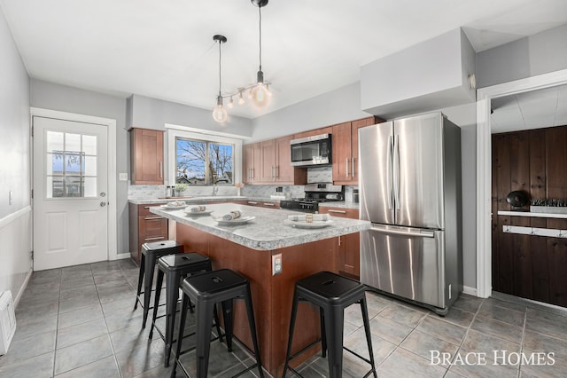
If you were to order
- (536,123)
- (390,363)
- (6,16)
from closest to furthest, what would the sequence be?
(390,363) < (6,16) < (536,123)

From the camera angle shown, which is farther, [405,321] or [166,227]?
[166,227]

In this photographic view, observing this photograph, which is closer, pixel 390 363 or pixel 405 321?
pixel 390 363

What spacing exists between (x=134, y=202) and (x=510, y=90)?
4936 millimetres

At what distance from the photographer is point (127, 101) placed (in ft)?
14.2

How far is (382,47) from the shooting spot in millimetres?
2758

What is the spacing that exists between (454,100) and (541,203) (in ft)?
7.08

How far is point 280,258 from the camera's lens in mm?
1523

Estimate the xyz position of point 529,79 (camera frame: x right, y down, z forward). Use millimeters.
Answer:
(2368, -1054, 2500)

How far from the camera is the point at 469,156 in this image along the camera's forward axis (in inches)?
112

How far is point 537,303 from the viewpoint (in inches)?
103

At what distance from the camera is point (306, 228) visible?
4.91ft

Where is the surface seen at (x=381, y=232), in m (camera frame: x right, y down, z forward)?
(1.05, 0.46, 2.78)

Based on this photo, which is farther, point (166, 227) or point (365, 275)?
point (166, 227)

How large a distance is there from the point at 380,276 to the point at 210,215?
192 cm

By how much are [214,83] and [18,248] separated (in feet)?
9.82

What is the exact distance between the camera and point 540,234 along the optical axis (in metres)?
3.11

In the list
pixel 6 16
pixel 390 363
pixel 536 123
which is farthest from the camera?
pixel 536 123

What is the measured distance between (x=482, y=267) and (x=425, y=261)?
2.64 feet

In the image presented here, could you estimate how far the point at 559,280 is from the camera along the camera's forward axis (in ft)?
9.66

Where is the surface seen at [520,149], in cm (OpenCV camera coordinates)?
(362, -60, 396)

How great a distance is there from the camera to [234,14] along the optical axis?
2221 mm

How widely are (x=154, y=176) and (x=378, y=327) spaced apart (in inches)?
155
